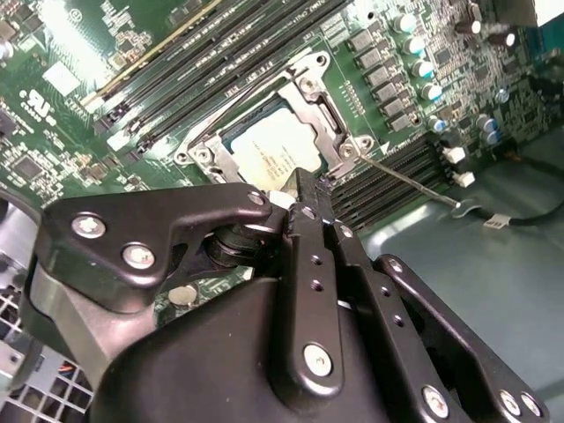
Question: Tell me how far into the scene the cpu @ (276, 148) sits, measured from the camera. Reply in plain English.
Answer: I'd estimate 197 mm.

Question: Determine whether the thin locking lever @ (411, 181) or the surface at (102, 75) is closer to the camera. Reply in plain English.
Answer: The surface at (102, 75) is nearer the lens.

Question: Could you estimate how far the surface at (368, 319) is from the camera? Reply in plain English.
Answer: About 85 mm.

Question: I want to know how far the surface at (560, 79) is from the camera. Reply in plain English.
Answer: It's about 181 mm away.

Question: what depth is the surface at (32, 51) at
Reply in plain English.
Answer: About 167 mm from the camera.

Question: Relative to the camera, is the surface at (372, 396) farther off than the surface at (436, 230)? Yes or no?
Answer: No.

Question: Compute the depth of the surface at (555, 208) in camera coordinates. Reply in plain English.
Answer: It's 178 mm away.

